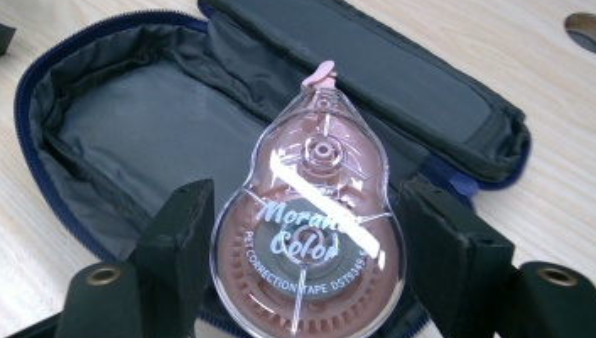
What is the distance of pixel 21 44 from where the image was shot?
0.237m

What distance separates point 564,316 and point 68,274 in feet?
0.636

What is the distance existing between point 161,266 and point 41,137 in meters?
0.141

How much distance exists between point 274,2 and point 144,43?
3.56 inches

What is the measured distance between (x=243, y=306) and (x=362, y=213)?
35 millimetres

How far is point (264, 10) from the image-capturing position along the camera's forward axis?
0.768 feet

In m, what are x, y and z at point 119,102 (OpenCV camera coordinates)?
(-0.106, -0.039, 0.211)

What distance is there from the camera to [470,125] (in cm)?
19.7

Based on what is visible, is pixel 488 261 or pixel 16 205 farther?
pixel 16 205

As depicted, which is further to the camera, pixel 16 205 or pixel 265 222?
pixel 16 205

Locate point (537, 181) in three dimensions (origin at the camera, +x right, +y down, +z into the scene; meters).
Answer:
(0.146, 0.008, 0.233)

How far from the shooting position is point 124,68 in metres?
0.223

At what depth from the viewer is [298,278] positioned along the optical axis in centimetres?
8.3

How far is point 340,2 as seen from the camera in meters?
0.270

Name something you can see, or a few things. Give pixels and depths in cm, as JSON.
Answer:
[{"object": "correction tape dispenser", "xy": [306, 240], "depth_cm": 8.5}, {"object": "open pencil case", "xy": [127, 124], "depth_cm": 20.4}]

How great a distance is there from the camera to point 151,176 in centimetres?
18.9

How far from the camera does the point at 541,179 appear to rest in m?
0.234

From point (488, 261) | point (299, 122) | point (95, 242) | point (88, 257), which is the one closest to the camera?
point (488, 261)
